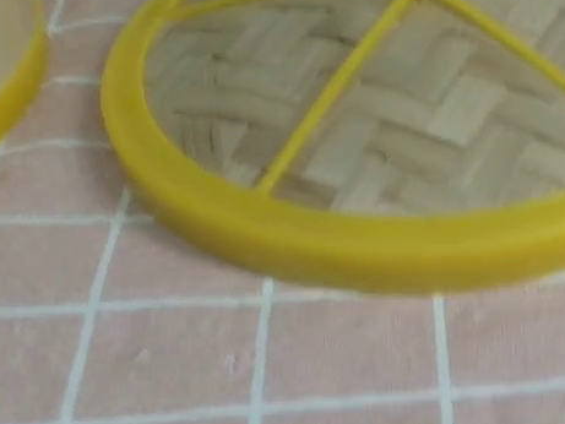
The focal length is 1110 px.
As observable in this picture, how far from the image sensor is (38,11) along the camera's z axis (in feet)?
1.390

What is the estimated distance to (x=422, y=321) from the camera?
0.301 meters

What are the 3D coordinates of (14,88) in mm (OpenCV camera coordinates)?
(-92, -43, 399)

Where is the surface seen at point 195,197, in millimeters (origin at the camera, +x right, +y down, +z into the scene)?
(-25, -4, 329)

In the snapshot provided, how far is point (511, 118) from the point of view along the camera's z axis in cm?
32.4

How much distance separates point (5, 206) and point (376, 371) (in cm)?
14.1

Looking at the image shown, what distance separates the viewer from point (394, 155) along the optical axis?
32.1 cm

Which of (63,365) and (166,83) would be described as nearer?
(63,365)

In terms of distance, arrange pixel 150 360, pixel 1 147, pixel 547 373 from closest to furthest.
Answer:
pixel 547 373, pixel 150 360, pixel 1 147

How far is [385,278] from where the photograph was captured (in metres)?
0.306

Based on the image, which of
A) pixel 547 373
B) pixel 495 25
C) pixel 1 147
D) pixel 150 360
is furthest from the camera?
pixel 1 147

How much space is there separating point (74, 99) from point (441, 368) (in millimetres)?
186

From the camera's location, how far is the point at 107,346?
313mm

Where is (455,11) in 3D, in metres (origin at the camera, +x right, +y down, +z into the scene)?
(0.056, -0.066, 0.357)

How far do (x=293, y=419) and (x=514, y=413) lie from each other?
0.055m

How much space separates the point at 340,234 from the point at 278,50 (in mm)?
84

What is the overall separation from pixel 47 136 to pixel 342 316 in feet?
0.459

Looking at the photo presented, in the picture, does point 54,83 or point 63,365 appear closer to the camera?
point 63,365

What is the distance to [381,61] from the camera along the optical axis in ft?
1.136

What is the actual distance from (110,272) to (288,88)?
0.253 feet

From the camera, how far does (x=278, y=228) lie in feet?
1.034

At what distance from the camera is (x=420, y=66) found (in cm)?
34.2

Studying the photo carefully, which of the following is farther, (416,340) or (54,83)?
(54,83)
